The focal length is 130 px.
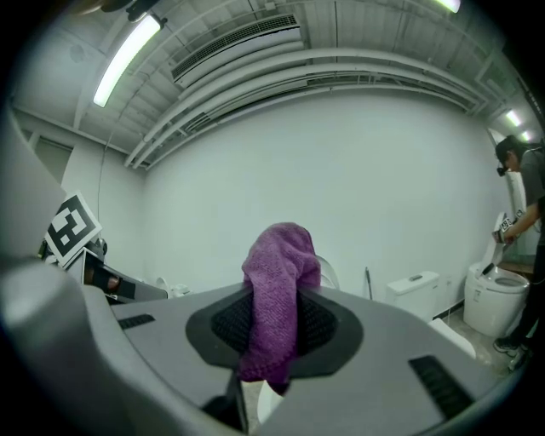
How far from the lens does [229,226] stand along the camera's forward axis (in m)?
1.22

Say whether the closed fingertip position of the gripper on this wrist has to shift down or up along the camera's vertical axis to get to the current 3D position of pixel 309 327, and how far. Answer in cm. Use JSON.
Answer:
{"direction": "down", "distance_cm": 2.4}

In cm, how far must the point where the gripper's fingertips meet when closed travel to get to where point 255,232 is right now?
104.4

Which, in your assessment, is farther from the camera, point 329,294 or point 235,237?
point 235,237

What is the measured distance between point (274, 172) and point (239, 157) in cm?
45.6

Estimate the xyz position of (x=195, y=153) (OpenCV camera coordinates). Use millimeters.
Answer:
(-1081, -879, 1497)

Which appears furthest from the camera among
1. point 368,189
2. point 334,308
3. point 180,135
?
point 180,135

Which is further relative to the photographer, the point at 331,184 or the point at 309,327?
the point at 331,184

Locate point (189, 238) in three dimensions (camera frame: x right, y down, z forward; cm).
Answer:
(-100.4, 24.1, 135.4)

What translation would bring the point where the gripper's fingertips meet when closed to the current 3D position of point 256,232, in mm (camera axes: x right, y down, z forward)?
(-149, 83, 1027)

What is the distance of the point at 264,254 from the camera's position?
0.10 meters

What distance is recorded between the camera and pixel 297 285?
9.3cm

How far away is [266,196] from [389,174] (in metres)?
1.11

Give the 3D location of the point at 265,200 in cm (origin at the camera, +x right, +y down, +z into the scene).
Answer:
(-8.0, -15.4, 114.5)

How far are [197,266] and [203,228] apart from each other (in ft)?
1.46

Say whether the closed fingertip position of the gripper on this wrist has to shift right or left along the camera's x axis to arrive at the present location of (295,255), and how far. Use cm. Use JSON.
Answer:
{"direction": "right", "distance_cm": 2.3}

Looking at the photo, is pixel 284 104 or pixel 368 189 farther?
pixel 284 104

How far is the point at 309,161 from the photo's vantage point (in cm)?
107.3

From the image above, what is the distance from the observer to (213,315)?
5.1cm

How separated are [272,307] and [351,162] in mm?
1239

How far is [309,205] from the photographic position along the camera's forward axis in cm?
103.5

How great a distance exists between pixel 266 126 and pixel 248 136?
9.27 inches

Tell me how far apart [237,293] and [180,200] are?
6.101 feet

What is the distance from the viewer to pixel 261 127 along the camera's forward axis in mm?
1251

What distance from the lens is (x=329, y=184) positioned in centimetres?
100.6

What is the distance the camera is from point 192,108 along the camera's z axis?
112.7 centimetres

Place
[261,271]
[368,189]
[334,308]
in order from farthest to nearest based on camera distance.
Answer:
[368,189], [261,271], [334,308]
